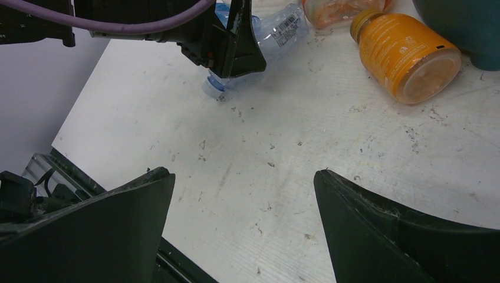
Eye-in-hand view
- If the hand sits mid-frame, which side of it, left or right, has more room to spare because of the small orange bottle seen at [412, 60]? Return JSON.
- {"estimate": "left"}
- If a gripper meant to grasp the leftmost of the small orange bottle seen at [412, 60] or the crushed blue-labelled bottle seen at [280, 29] in the image slipped onto the other one, which did it end up grasping? Return JSON.
- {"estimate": "the small orange bottle"}
- Does the small orange bottle seen at [412, 60] miss out on being the more distant of it and the crushed blue-labelled bottle seen at [280, 29] from the lens? Return JSON.
- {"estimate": "yes"}
- Sorting items by how far they are from the camera, closest first, does the small orange bottle seen at [412, 60] come after the crushed blue-labelled bottle seen at [280, 29]? Return JSON.
- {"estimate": "no"}
